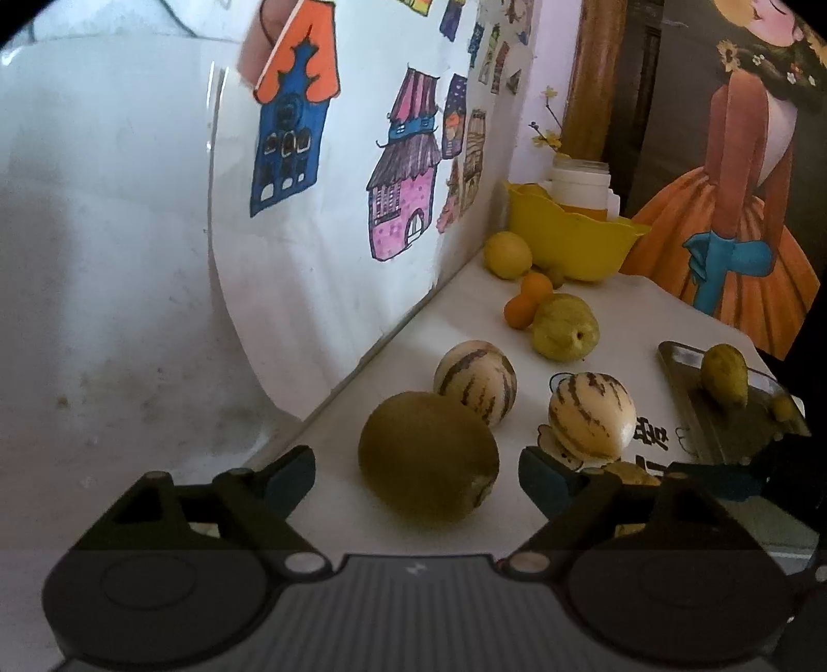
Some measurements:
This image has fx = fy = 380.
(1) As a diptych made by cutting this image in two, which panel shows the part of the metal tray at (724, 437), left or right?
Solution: right
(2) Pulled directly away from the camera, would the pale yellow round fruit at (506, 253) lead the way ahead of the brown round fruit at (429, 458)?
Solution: yes
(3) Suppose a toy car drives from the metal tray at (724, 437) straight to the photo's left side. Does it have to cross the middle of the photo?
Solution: yes
